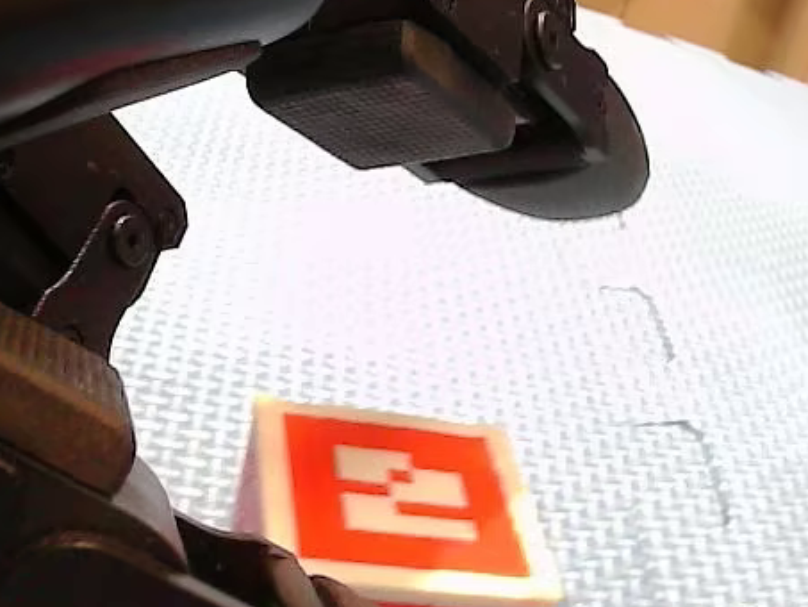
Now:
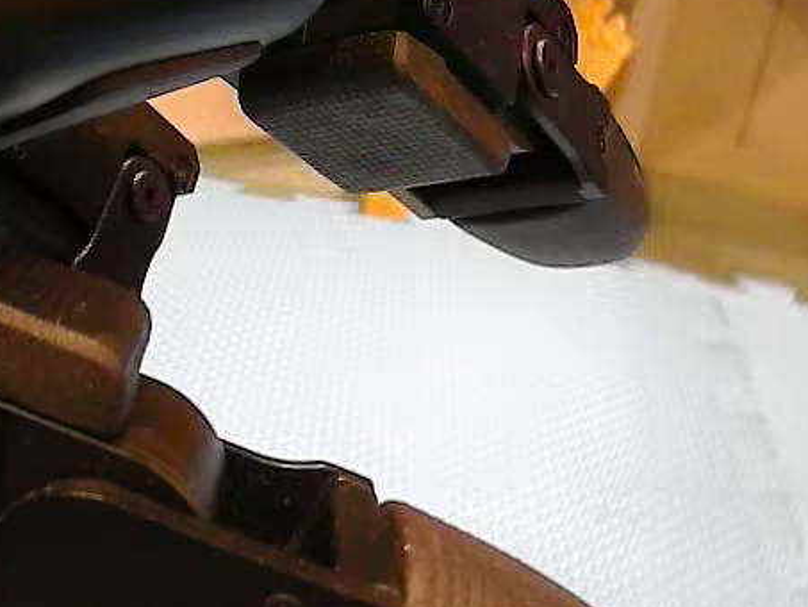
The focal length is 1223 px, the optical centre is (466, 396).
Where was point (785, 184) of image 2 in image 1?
hidden
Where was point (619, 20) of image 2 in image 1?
out of view
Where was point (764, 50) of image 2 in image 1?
out of view
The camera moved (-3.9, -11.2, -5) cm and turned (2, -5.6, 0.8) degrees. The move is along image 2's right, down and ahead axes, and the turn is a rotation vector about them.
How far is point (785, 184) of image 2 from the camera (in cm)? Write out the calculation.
In image 1: hidden, so can't triangulate
Estimated depth: about 233.1 cm
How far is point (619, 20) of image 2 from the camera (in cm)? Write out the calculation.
In image 1: out of view, so can't triangulate
Estimated depth: about 159.1 cm
